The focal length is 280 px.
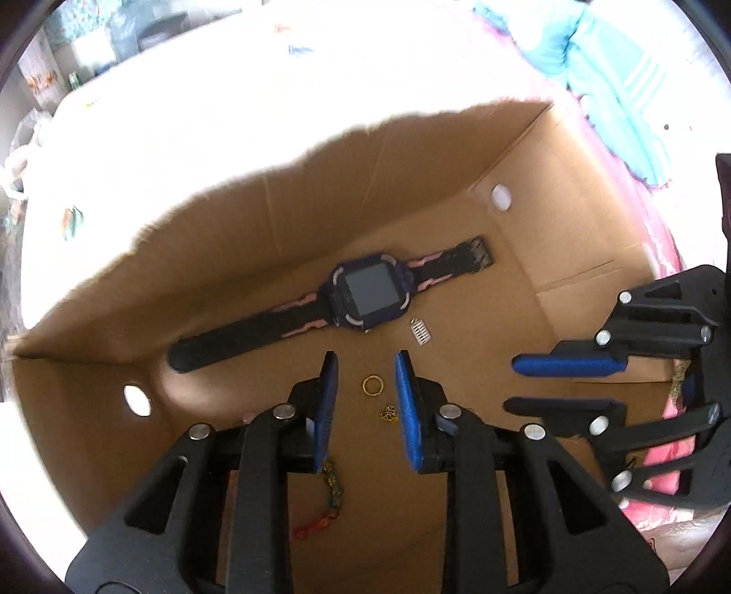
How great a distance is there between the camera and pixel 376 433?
151 mm

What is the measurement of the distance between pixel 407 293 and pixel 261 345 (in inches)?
3.44

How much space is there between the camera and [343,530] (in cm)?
13.0

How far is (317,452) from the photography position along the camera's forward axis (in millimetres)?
65

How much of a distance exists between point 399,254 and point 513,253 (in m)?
0.101

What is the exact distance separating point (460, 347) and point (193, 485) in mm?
166

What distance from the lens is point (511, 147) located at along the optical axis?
156mm

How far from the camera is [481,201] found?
0.208 m

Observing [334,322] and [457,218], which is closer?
[334,322]

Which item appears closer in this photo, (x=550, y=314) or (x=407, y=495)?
(x=407, y=495)

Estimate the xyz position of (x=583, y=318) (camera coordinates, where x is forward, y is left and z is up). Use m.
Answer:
(0.165, -0.161, -0.020)

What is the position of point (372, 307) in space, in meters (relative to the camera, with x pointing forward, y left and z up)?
(0.148, -0.002, -0.008)

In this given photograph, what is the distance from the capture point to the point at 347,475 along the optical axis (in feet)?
0.463

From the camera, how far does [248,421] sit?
0.439 ft

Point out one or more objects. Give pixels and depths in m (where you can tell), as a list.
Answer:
- purple-and-black smartwatch [369,292]: 0.149 m
- small gold chain [389,414]
- gold ring [372,385]
- brown cardboard box [525,256]: 0.195 m
- small silver comb-like charm [421,332]: 0.170 m

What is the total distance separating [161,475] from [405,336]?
14.5 cm

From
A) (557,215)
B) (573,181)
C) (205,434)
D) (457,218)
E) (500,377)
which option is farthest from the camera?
(457,218)

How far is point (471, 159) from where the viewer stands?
0.155 meters
